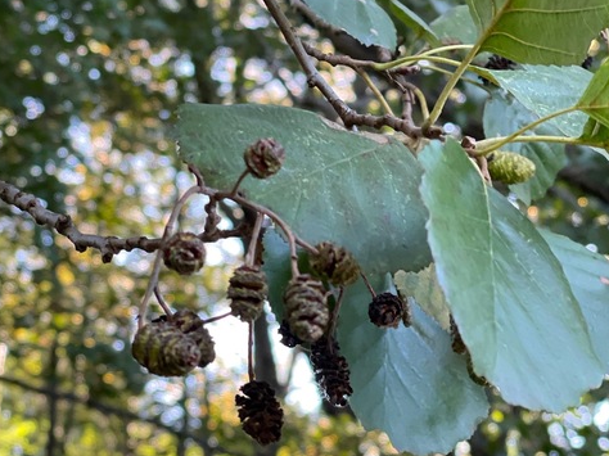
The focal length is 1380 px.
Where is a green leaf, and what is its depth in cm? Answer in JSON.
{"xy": [505, 287], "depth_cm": 30.3}
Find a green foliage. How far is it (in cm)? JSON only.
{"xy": [316, 168], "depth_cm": 33.2}
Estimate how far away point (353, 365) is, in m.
0.355
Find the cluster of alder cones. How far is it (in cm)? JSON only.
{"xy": [247, 303], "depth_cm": 29.9}
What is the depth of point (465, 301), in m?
0.289
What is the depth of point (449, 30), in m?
0.459
